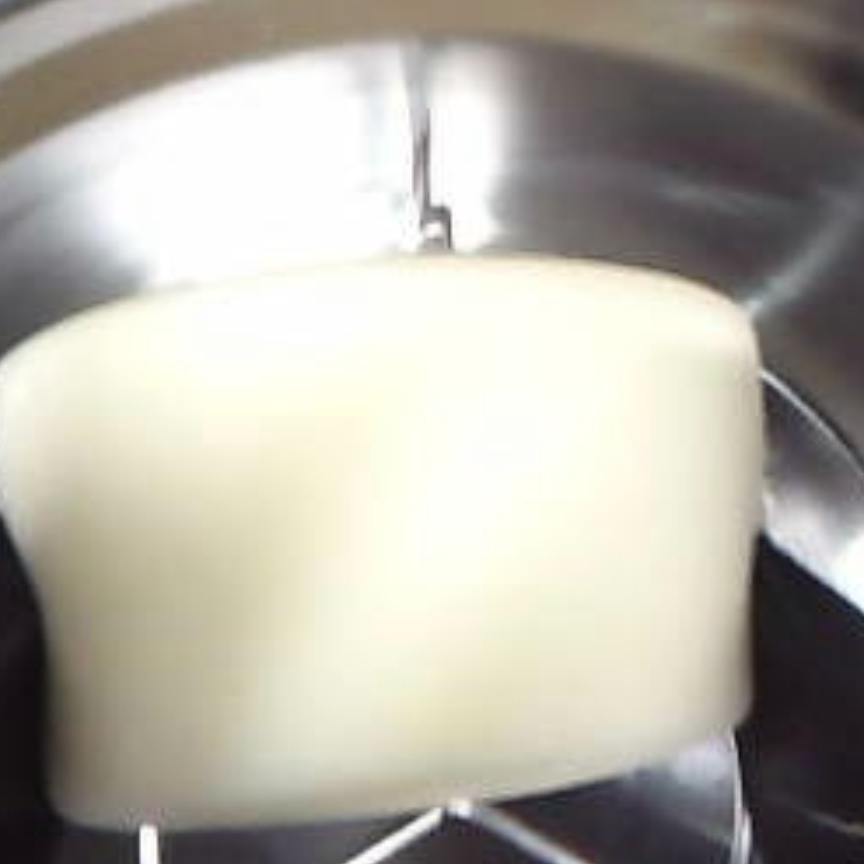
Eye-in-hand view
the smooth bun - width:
35 mm
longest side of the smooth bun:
51 mm
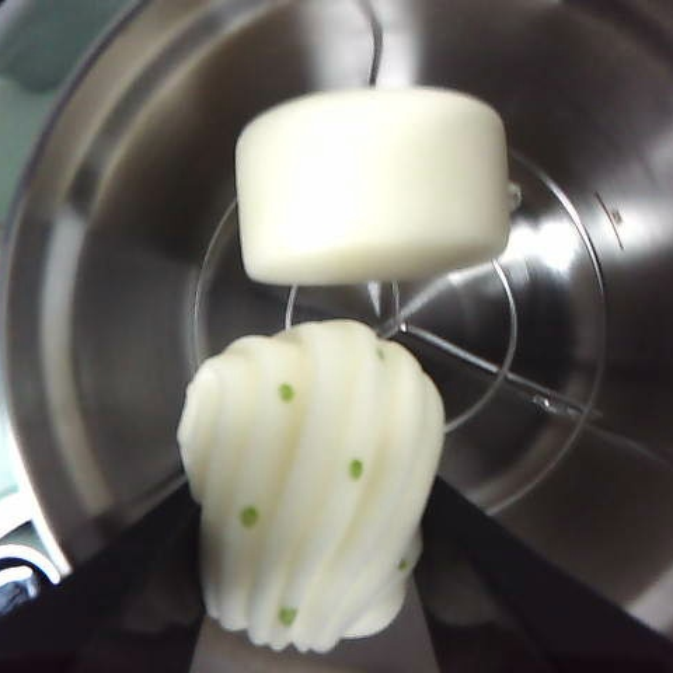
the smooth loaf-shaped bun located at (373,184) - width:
38 mm
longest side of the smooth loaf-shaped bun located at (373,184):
59 mm
